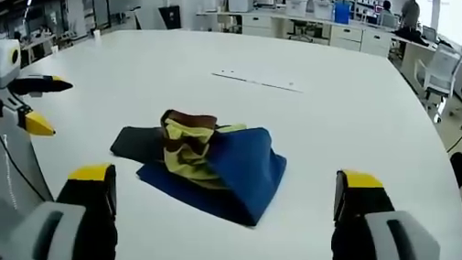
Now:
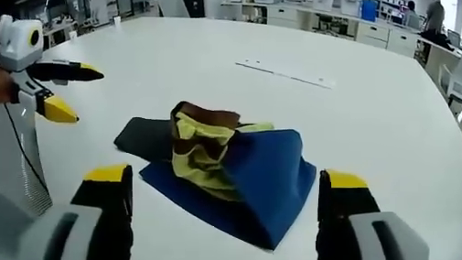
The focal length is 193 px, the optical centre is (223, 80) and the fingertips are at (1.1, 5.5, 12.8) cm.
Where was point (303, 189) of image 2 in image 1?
[275, 176]
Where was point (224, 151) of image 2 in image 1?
[206, 148]
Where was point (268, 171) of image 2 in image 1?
[243, 161]
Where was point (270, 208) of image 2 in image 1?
[248, 192]
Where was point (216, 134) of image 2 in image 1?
[198, 133]
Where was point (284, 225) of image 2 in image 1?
[262, 205]
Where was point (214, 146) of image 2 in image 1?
[197, 145]
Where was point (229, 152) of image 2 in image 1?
[210, 148]
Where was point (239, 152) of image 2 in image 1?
[219, 148]
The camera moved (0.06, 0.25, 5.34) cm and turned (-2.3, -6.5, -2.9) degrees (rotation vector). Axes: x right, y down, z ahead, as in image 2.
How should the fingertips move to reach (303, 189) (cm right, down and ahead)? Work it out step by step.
Same point in image 1: (275, 176)
Lens distortion: too large to triangulate
Estimated depth ~ 19.3 cm
Right of the camera ~ 9.7 cm
Down from the camera ~ 13.2 cm
From the fingertips = (right, down, depth) - fingertips = (9.7, 13.2, 19.3) - (1.1, 5.5, 12.8) = (8.6, 7.7, 6.5) cm
Between the fingers? no
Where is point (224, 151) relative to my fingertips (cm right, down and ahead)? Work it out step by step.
Same point in image 1: (206, 148)
Lens distortion: small
Without the rotation = (206, 148) rotated by (2.3, 6.5, 2.9) degrees = (225, 139)
Shift in y = 139 - 151 = -12 px
Pixels from centre = 139 - 80 = 59 px
Depth = (focal length * move down - pixels from centre * move ahead) / shift = (193 * 0.25 - 59 * 5.34) / (-12) = (48.25 - 315.06) / (-12) = -266.81 / (-12) = 22.2 cm
Right of the camera ~ 0.1 cm
Down from the camera ~ 8.6 cm
From the fingertips = (right, down, depth) - fingertips = (0.1, 8.6, 22.2) - (1.1, 5.5, 12.8) = (-1.0, 3.1, 9.4) cm
Between the fingers? no
